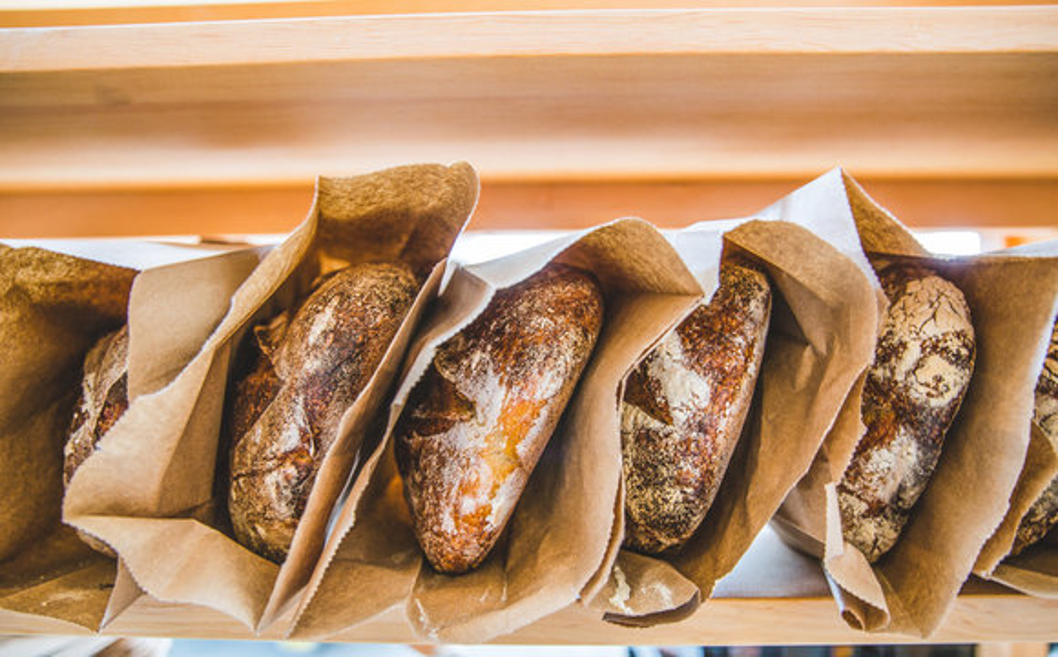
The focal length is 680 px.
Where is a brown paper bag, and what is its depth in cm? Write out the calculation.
Position in the image: (192, 406)
Opposite edges: (137, 581), (422, 168)
Size in the image = √((422 - 137)² + (581 - 168)²) = 502 px
Physical size ≈ 21.0 cm
Distance = focal length × physical size / size in the image = 680 × 21.0 / 502 = 28.4 cm
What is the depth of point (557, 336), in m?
0.288
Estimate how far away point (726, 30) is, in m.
0.314
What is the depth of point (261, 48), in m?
0.323
